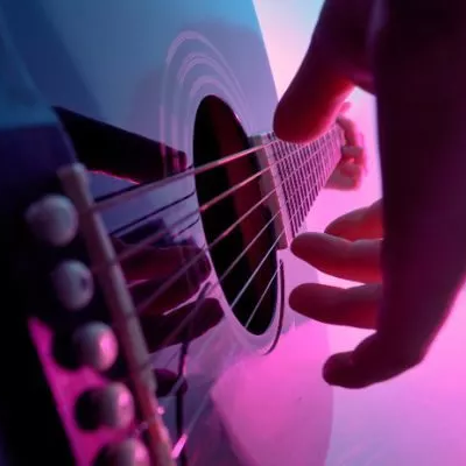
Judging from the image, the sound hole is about 98 mm long.
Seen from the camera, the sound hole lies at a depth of 304 mm.
